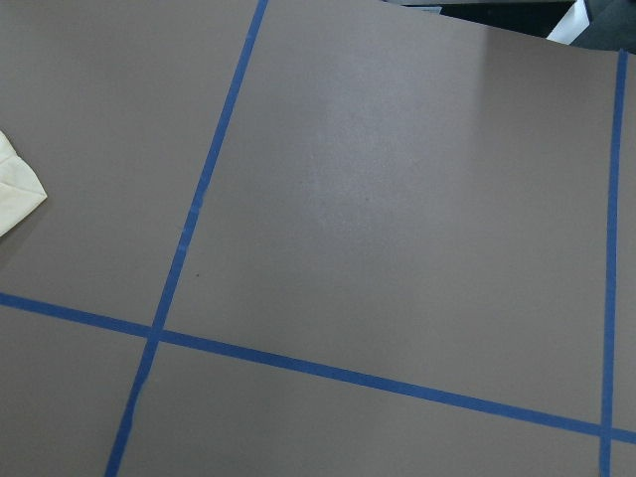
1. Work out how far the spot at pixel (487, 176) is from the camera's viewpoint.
45.8 centimeters
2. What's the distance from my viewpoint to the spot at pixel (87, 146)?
43.7 centimeters
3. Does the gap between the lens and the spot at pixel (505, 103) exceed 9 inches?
yes
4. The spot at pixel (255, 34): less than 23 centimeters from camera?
no
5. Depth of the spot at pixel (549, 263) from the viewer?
43.7 centimeters
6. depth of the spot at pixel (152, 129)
44.7 centimeters
